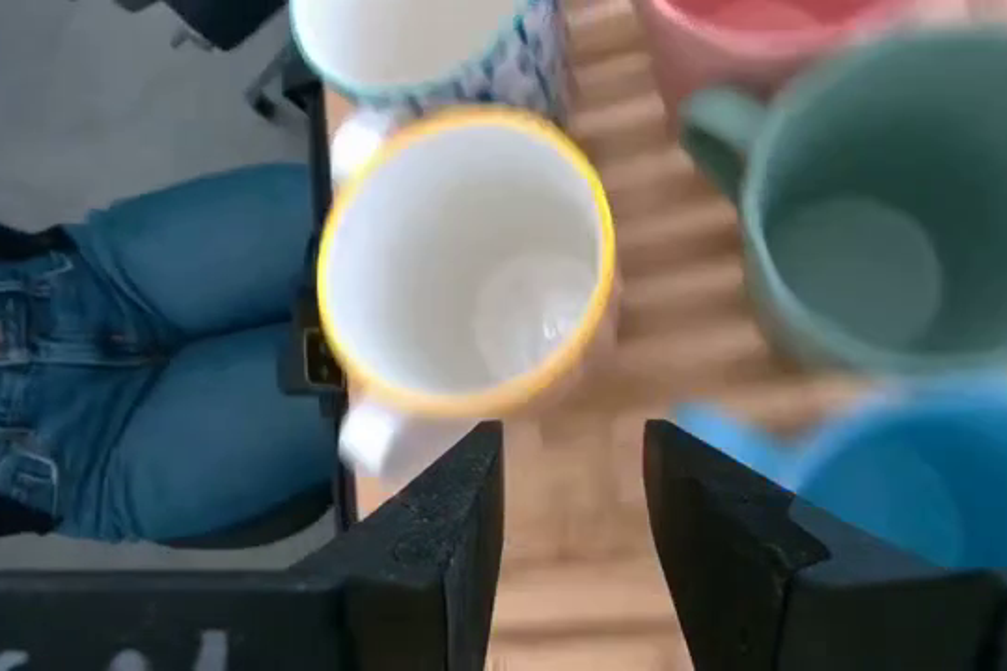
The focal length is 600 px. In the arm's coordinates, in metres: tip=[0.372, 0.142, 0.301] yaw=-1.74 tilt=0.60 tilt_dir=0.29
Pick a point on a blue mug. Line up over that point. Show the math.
Blue mug: at (940, 520)
Where the gripper would land: (652, 442)
Gap right in the picture ≈ 0.097 m
Gap up in the picture ≈ -0.027 m
Picture right, in the arm's axes = (cos(yaw), sin(yaw)) = (cos(-1.74), sin(-1.74)) = (-0.168, -0.986)
Picture up, in the arm's axes = (-sin(yaw), cos(yaw)) = (0.986, -0.168)
Move = gap right × picture right + gap up × picture up = 0.097 × (-0.168, -0.986) + (-0.027) × (0.986, -0.168) = (-0.043, -0.091) m
Target = tip + move = (0.372, 0.142) + (-0.043, -0.091) = (0.329, 0.051) m
Distance to move = √((-0.043)² + (-0.091)²) = 0.101 m
Lined up already (within 0.02 m)? 0.101 ≥ 0.02, so no
